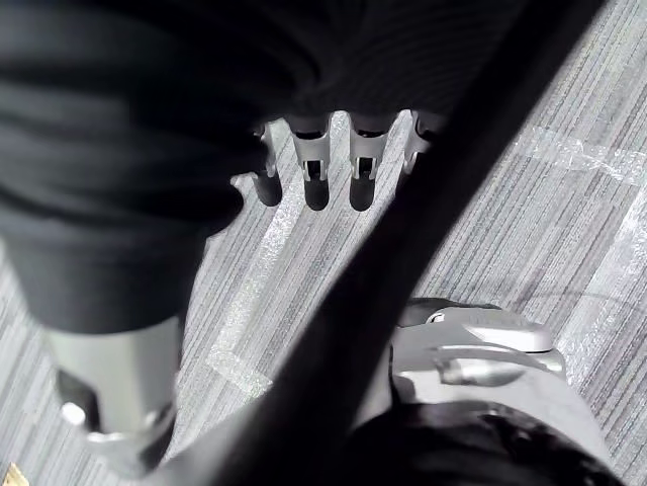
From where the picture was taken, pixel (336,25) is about 2.1 inches away.
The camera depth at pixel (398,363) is 4.1 inches.
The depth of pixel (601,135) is 21.3 inches.
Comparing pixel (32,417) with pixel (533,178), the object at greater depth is pixel (32,417).
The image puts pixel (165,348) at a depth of 2.7 inches.
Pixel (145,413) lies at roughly 2.7 inches from the camera.
